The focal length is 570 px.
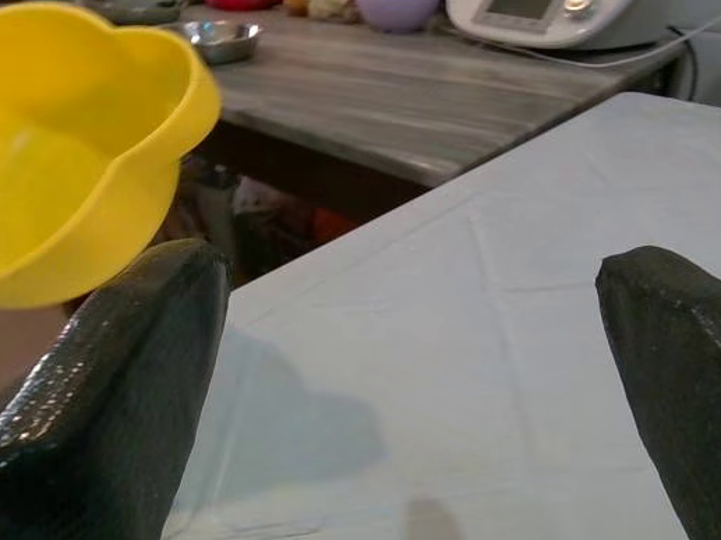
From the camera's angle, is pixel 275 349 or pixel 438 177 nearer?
pixel 275 349

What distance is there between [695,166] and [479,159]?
16.9cm

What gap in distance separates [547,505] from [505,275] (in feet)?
0.453

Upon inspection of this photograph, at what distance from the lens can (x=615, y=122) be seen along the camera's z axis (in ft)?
1.728

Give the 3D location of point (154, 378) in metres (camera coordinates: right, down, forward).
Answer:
(-0.025, 0.013, 0.071)

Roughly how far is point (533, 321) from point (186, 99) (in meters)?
0.176

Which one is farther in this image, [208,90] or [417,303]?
[417,303]

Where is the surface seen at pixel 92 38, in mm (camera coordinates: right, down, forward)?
(-98, -85, 211)

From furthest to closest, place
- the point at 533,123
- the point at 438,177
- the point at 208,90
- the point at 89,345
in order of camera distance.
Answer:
the point at 533,123
the point at 438,177
the point at 208,90
the point at 89,345

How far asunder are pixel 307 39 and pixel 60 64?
686mm

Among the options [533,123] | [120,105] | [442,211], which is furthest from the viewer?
[533,123]

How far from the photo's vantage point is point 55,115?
0.771 ft

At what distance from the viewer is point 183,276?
0.267 ft

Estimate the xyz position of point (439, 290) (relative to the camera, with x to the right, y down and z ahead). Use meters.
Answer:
(0.040, 0.010, 0.285)

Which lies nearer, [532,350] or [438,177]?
[532,350]

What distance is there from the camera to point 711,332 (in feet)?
0.221

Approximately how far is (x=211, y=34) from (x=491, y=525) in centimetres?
79.0

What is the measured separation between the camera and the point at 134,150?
0.579ft

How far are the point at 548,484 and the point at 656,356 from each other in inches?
4.89

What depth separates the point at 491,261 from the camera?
1.015ft

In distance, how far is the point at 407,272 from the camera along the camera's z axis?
0.301 meters

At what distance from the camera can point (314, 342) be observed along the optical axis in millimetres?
252

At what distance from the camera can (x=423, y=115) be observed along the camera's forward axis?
52.7cm
